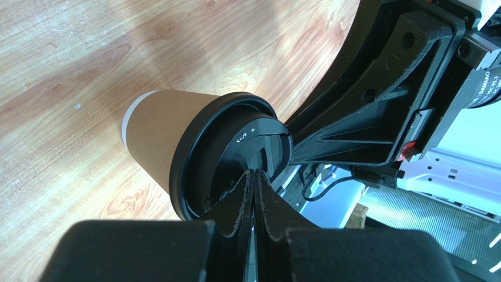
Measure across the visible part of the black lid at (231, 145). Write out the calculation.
Real size ≈ 7.1 cm
Edge pixels: (169, 175), (280, 122)
Apparent size = √((280 - 169)² + (175 - 122)²) = 123 px
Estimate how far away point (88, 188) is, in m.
0.182
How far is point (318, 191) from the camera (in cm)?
53.7
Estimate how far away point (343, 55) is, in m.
0.162
